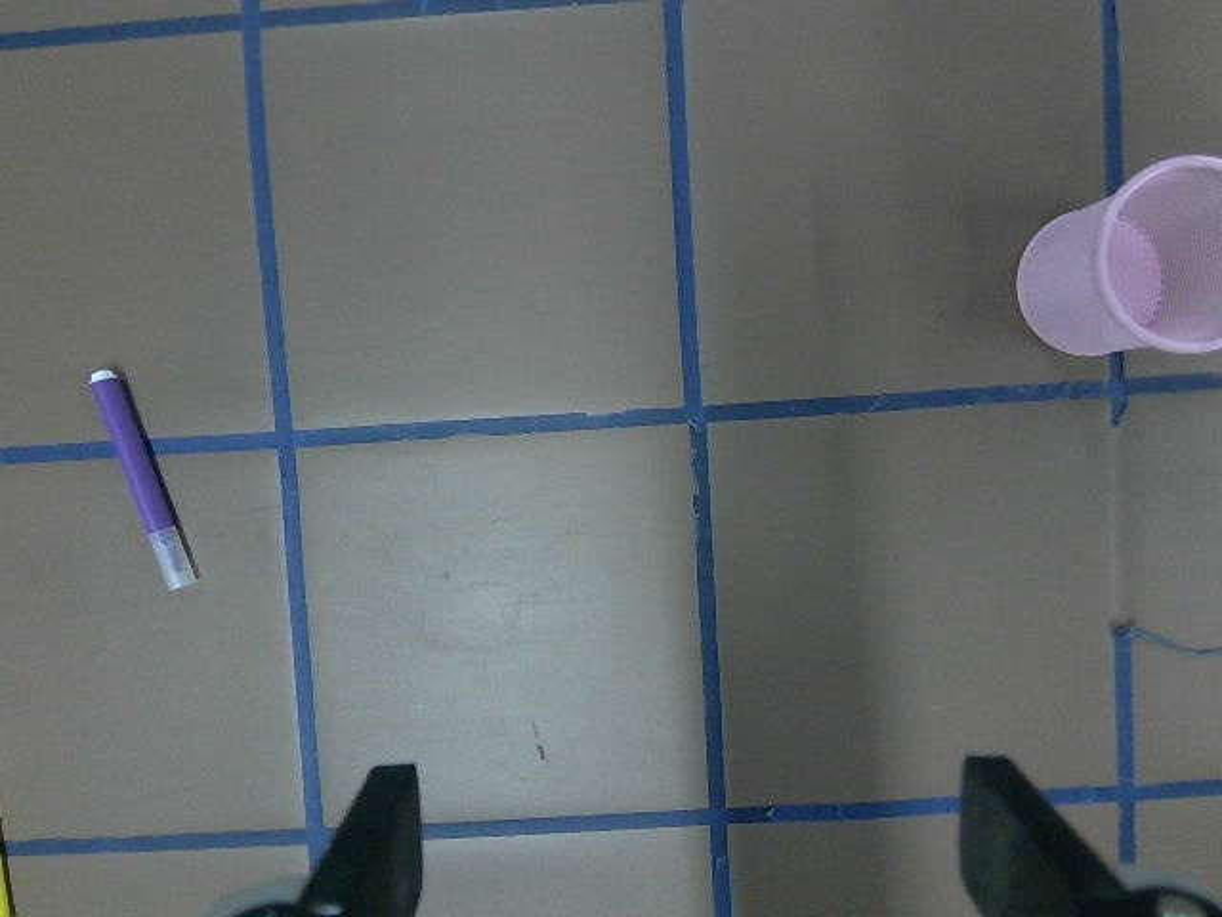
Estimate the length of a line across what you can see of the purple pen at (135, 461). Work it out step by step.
Real size ≈ 13.3 cm
Endpoints: (102, 372), (183, 586)
Apparent size = √((183 − 102)² + (586 − 372)²) = 229 px
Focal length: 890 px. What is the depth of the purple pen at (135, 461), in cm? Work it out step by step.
Depth = focal length × real size ÷ apparent size = 890 × 13.3 ÷ 229 = 51.7 cm
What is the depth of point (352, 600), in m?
0.53
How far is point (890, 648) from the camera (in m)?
0.52
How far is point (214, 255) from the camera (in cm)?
51.4
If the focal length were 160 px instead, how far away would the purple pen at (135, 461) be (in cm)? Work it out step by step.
Depth = focal length × real size ÷ apparent size = 160 × 13.3 ÷ 229 = 9.3 cm
